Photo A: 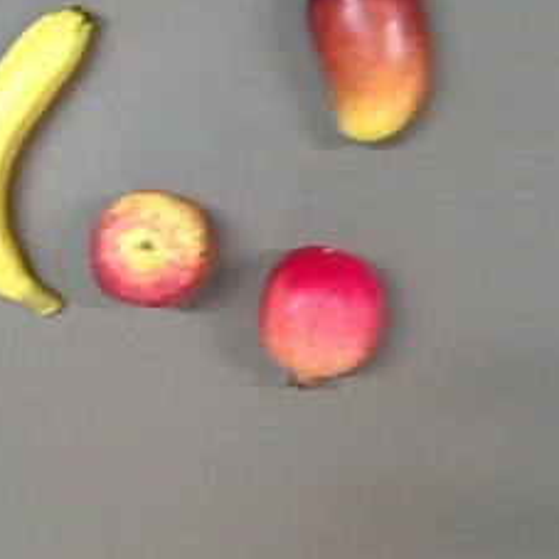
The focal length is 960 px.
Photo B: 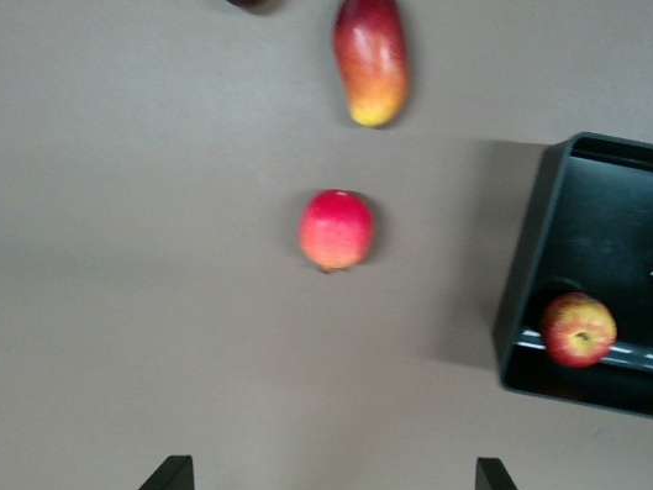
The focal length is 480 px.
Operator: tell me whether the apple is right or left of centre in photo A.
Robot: Left.
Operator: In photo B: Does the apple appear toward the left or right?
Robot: Right.
